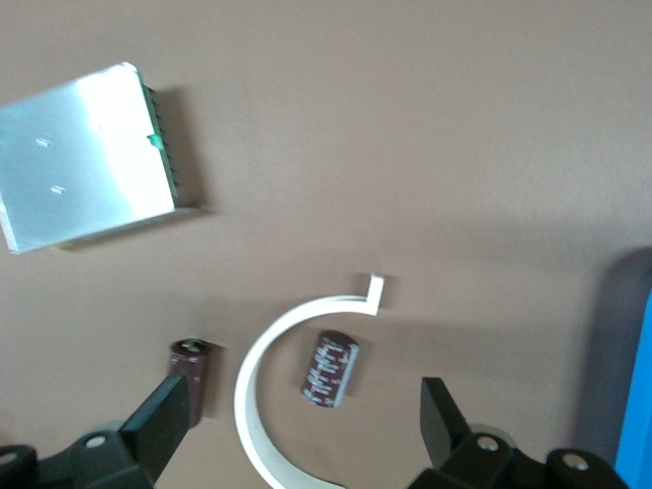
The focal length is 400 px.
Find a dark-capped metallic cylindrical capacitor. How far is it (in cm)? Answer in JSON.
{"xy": [336, 348], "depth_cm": 26.7}
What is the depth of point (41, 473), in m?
0.100
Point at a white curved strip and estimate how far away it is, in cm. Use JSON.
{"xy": [272, 466], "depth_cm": 29.5}
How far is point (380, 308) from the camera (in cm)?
29.0
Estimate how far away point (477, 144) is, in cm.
26.9
